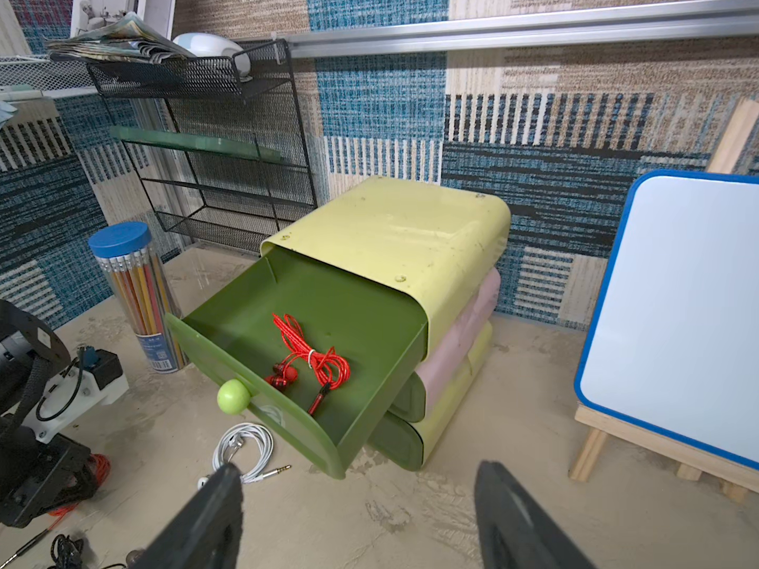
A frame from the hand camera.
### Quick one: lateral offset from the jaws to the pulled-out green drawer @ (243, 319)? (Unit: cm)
For the pulled-out green drawer @ (243, 319): 12.6 cm left.

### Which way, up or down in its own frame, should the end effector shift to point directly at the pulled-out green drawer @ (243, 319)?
In gripper coordinates, the vertical direction toward the pulled-out green drawer @ (243, 319) is down.

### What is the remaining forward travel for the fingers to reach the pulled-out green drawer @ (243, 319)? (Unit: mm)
Approx. 255 mm.

